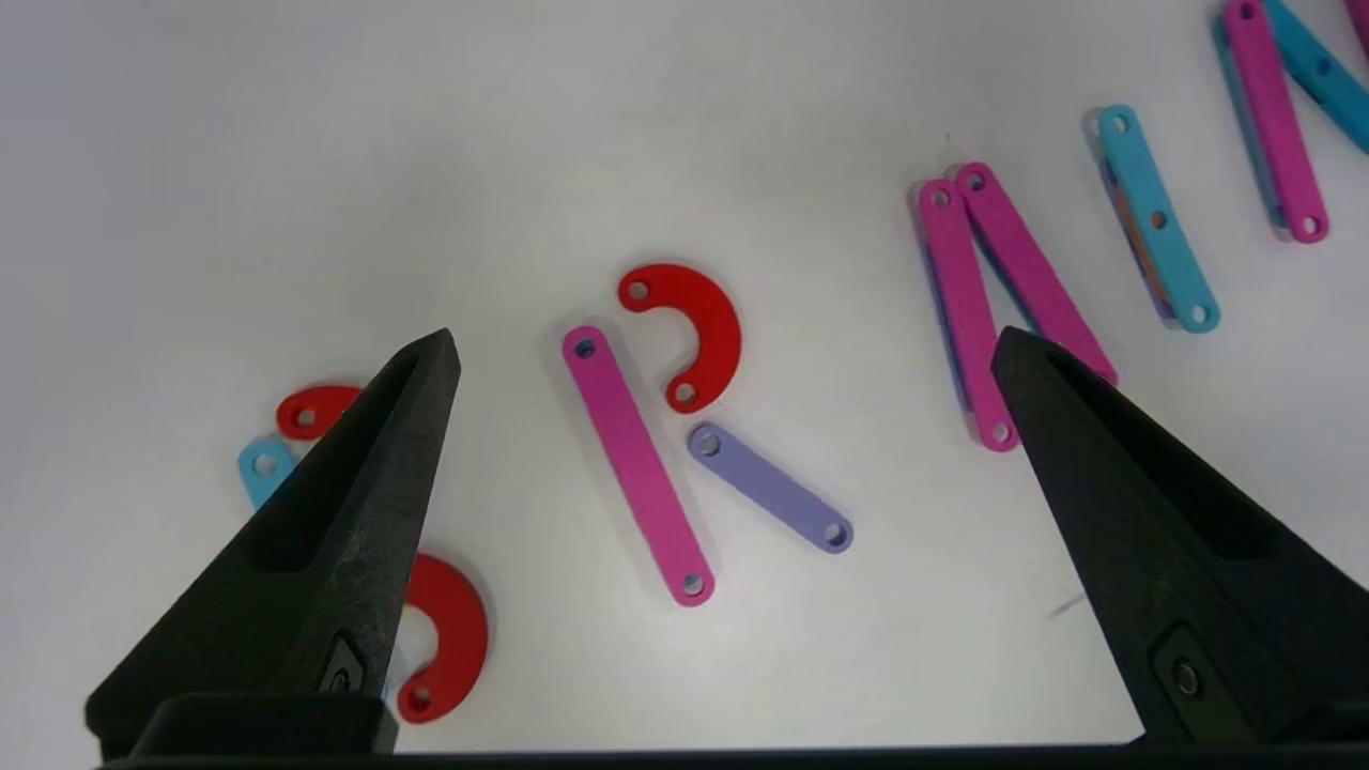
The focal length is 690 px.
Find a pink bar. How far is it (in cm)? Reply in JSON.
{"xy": [1266, 87], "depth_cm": 34.5}
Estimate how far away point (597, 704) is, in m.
0.301
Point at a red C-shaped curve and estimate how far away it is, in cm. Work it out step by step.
Location: (434, 691)
Endpoints: (438, 718), (452, 566)
Apparent span = √((452 - 438)² + (718 - 566)²) = 153 px
True span ≈ 6.3 cm
Depth = focal length × true span / apparent span = 690 × 6.3 / 153 = 28.4 cm
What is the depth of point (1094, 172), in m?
0.342
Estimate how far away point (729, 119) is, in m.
0.321
